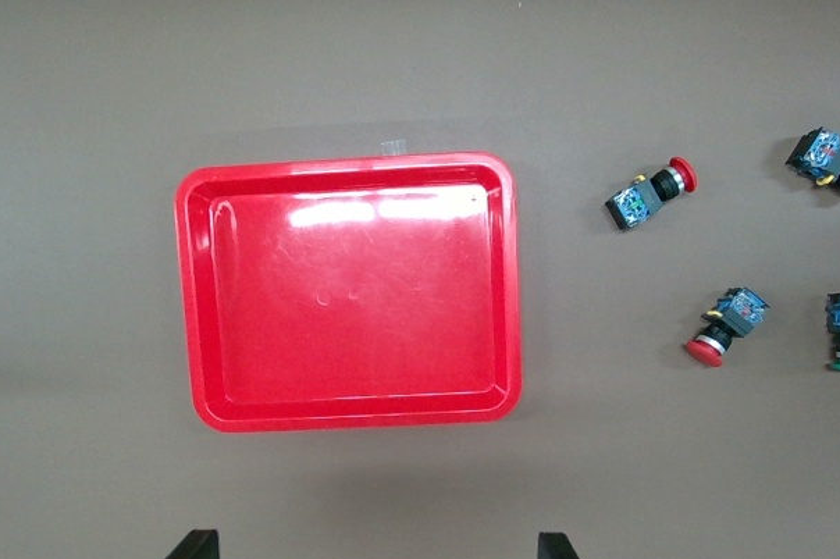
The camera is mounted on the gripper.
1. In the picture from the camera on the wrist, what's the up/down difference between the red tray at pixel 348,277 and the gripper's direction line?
Nudge it 9.2 centimetres up.
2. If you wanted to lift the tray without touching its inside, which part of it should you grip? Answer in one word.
Rim
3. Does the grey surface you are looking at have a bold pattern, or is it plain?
Plain, with no bold pattern
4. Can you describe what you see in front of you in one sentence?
An empty red tray sits on a plain grey surface, with several push-button switch parts lying to its right and two dark gripper fingers at the bottom edge.
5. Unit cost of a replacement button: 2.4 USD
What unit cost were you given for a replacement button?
2.4 USD
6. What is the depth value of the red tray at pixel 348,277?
55.2 centimetres.
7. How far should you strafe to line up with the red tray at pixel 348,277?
Looks like 5.8 centimetres to the left.
